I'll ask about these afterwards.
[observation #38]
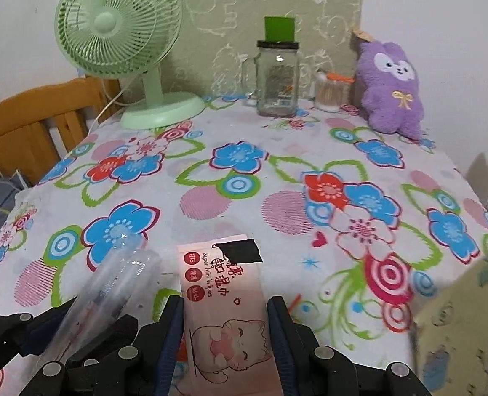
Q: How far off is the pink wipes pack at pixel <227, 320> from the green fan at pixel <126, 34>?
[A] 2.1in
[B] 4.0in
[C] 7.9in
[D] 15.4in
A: D
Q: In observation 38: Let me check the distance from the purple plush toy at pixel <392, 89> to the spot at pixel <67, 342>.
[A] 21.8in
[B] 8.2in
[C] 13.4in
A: A
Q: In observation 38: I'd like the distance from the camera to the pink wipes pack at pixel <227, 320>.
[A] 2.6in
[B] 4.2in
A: B
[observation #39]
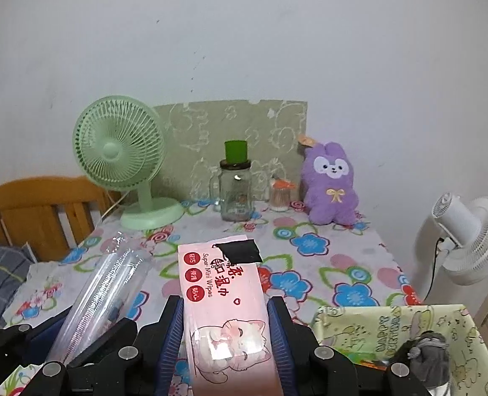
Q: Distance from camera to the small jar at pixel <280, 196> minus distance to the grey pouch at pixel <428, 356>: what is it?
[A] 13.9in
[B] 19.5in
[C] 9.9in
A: B
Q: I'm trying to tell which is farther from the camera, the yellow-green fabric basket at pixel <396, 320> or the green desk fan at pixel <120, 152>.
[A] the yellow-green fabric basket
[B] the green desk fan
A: B
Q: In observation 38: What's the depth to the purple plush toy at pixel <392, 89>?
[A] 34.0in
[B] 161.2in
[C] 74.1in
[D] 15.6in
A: D
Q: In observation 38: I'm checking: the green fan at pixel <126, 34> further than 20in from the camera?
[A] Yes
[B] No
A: B
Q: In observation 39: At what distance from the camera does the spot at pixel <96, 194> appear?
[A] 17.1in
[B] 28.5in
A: B
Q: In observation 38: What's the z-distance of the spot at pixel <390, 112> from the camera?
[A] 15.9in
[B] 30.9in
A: A
